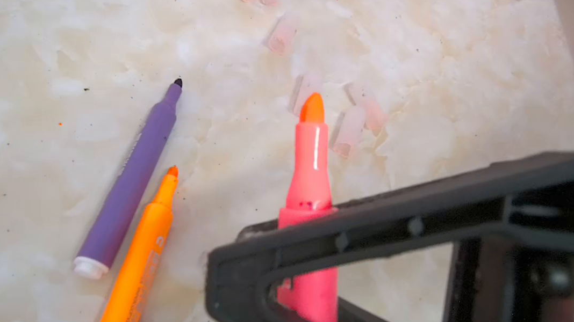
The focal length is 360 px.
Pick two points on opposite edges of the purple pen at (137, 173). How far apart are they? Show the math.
True span ≈ 11.7 cm
Opposite edges: (85, 277), (181, 88)
Apparent span = √((181 − 85)² + (277 − 88)²) = 212 px
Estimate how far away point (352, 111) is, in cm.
27.5
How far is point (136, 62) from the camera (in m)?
0.24
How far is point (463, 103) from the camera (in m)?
0.33
